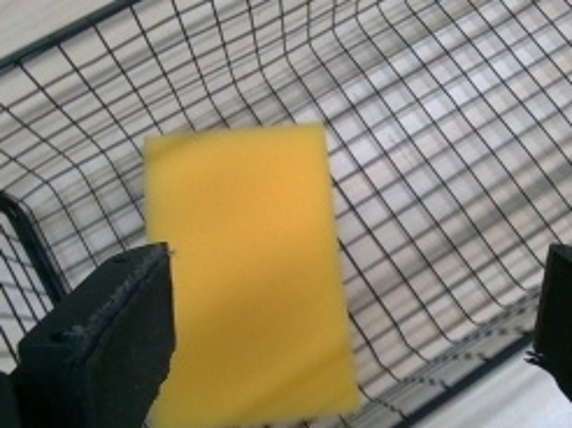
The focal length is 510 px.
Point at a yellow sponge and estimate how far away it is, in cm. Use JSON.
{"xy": [238, 191], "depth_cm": 18.4}
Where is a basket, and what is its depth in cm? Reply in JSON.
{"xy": [556, 101], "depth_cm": 22.9}
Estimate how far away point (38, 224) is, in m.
0.211
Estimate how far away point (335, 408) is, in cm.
16.8
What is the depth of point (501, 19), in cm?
23.8
